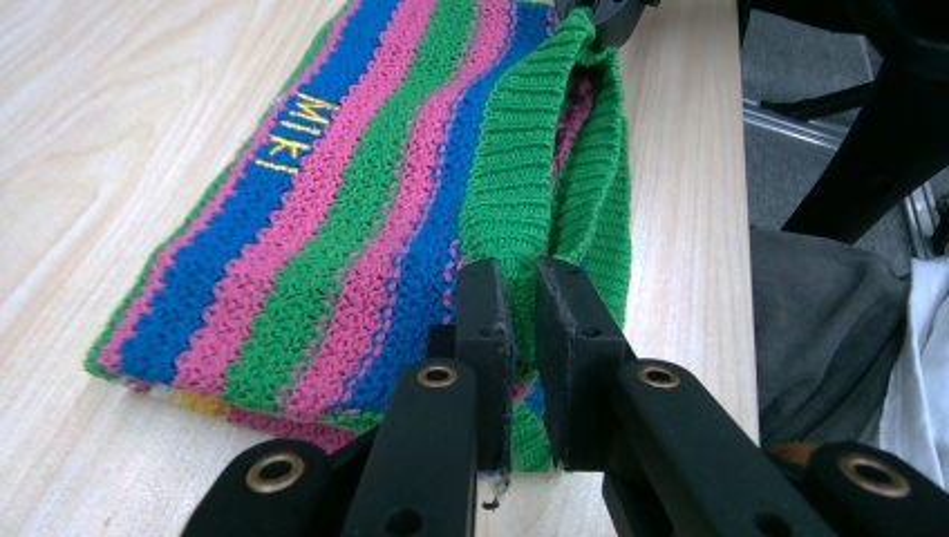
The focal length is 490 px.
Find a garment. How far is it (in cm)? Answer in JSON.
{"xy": [430, 162], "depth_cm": 14.4}
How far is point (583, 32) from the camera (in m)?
0.132
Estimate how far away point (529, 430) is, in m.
0.112
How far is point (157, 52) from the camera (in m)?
0.198
